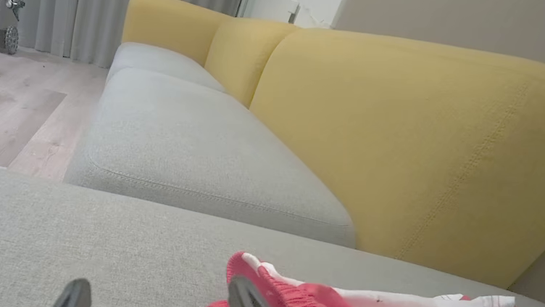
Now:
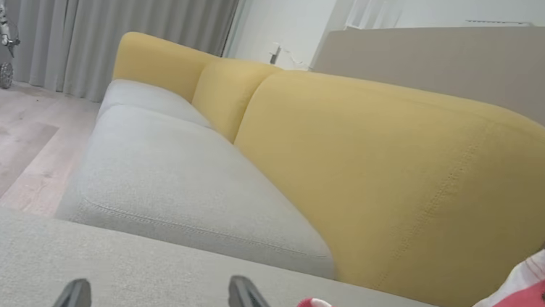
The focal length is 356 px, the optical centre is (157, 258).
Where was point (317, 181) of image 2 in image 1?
[339, 147]
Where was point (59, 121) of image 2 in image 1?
[67, 88]
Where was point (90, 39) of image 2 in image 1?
[97, 0]
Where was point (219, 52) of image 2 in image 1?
[234, 11]
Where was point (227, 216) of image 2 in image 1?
[244, 182]
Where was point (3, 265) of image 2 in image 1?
[6, 229]
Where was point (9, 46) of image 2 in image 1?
[14, 9]
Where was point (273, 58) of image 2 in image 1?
[292, 17]
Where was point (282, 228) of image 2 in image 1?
[301, 195]
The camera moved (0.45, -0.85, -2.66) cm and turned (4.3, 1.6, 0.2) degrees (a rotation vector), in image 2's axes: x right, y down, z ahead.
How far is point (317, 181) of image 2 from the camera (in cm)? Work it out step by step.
Match in image 1: (339, 147)
Lens distortion: small
With the camera's turn undone = (339, 147) rotated by (-4.3, -1.6, -0.2) degrees = (323, 176)
Parallax in x = 323 - 317 = 6 px, too small to triangulate
Depth ≈ 91.2 cm
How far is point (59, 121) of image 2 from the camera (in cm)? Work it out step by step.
Match in image 1: (67, 88)
Lens distortion: small
With the camera's turn undone = (67, 88) rotated by (-4.3, -1.6, -0.2) degrees = (59, 119)
Parallax in y = 119 - 121 = -2 px, too small to triangulate
Depth ≈ 242.9 cm
